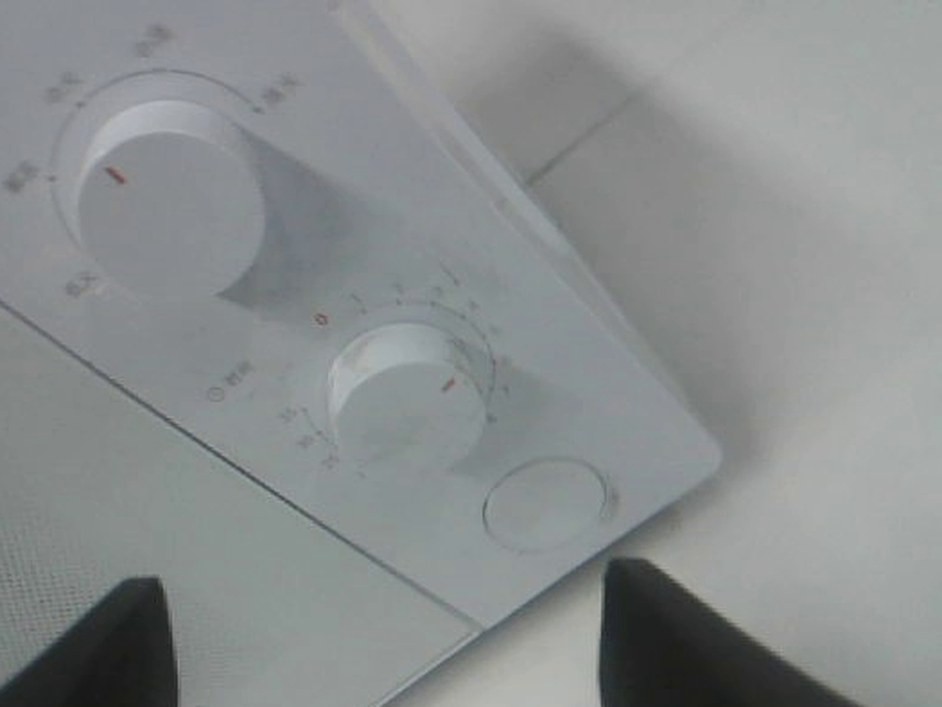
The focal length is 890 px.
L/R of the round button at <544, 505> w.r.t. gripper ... right
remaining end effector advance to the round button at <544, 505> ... 120 millimetres
